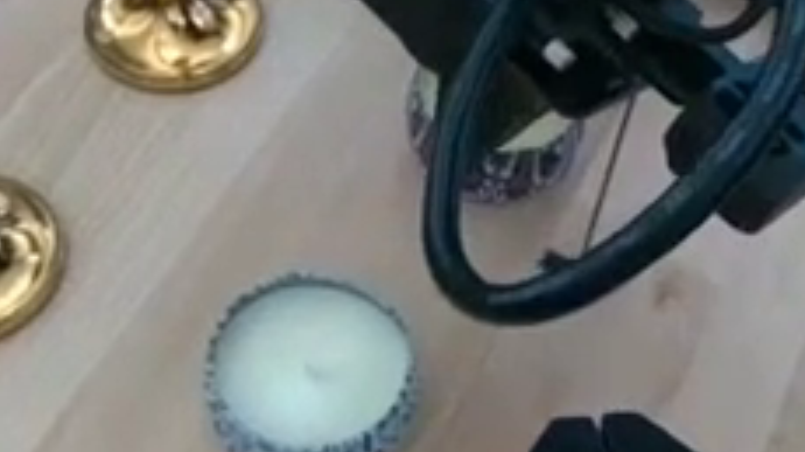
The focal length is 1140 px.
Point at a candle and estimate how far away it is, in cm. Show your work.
Pixel: (313, 362)
Endpoints: (204, 381), (414, 381)
Span in pixels = 414 - 204 = 210 px
True span ≈ 6.0 cm
Distance from the camera = focal length * true span / span in pixels = 1140 * 6.0 / 210 = 32.6 cm
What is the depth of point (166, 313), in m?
0.369
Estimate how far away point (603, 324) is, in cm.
56.0
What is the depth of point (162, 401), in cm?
35.2
